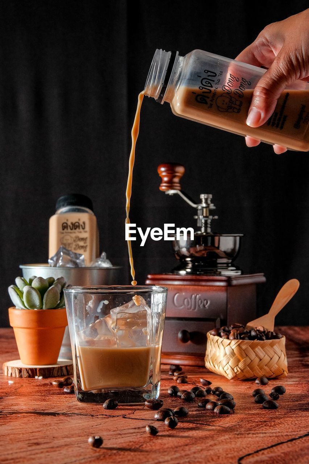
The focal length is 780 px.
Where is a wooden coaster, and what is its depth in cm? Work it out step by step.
Location: (38, 370)
Edges: (3, 369), (72, 368)
Apparent span = sqrt((72 - 3)^2 + (369 - 368)^2) = 69 px
Physical span: about 6.3 cm
Distance = focal length * physical span / apparent span = 780 * 6.3 / 69 = 71.2 cm
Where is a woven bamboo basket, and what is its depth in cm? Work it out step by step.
Location: (246, 357)
Edges: (206, 355), (287, 360)
Apparent span = sqrt((287 - 206)^2 + (360 - 355)^2) = 81 px
Physical span: about 7.2 cm
Distance = focal length * physical span / apparent span = 780 * 7.2 / 81 = 69.3 cm
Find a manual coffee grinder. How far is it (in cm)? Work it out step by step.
Location: (201, 280)
Edges: (183, 166), (203, 365)
Apparent span = sqrt((203 - 183)^2 + (365 - 166)^2) = 200 px
Physical span: about 19.8 cm
Distance = focal length * physical span / apparent span = 780 * 19.8 / 200 = 77.2 cm
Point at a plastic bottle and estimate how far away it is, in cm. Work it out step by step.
Location: (227, 97)
Edges: (150, 69), (308, 126)
Apparent span = sqrt((308 - 150)^2 + (126 - 69)^2) = 168 px
Physical span: about 13.7 cm
Distance = focal length * physical span / apparent span = 780 * 13.7 / 168 = 63.6 cm
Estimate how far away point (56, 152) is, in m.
1.00
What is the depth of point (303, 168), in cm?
98.8
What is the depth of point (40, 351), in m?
0.72
